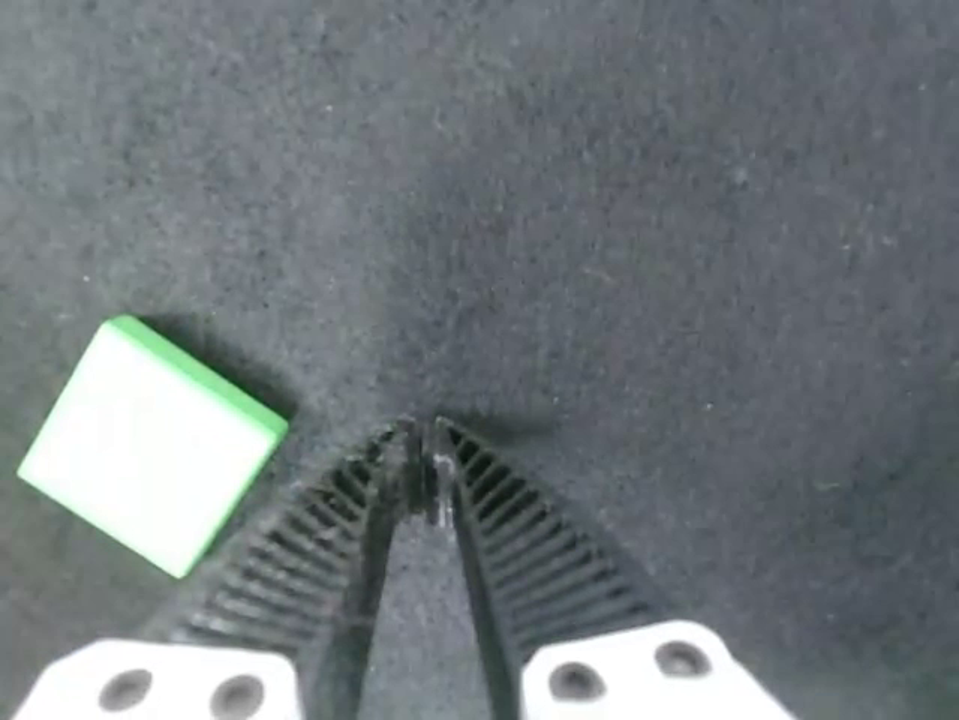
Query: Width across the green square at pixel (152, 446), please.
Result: 4 cm.
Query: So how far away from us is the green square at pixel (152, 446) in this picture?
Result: 12 cm.
